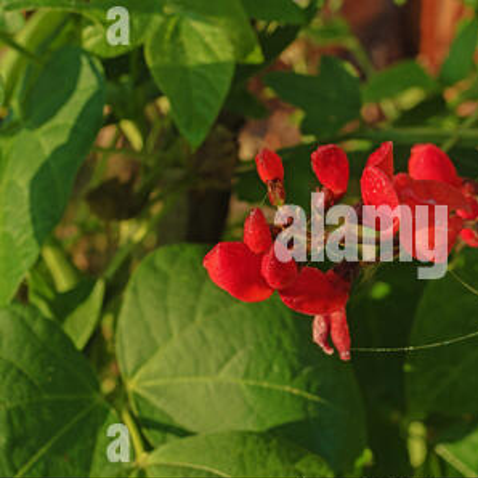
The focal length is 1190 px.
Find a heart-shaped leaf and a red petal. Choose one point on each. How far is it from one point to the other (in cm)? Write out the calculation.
Heart-shaped leaf: pixel (230, 361), depth ≈ 34.6 cm
Red petal: pixel (430, 194), depth ≈ 26.5 cm
Gap in the image plane ≈ 7.0 cm
Depth gap = 34.6 - 26.5 = 8.1 cm
Straight-line distance = √(gap in the image plane² + depth gap²) = √(7.0² + 8.1²) = 10.7 cm
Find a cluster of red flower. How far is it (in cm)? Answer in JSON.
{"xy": [413, 190], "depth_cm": 26.2}
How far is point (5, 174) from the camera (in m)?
0.327
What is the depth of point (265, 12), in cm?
32.7
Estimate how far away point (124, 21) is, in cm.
31.9
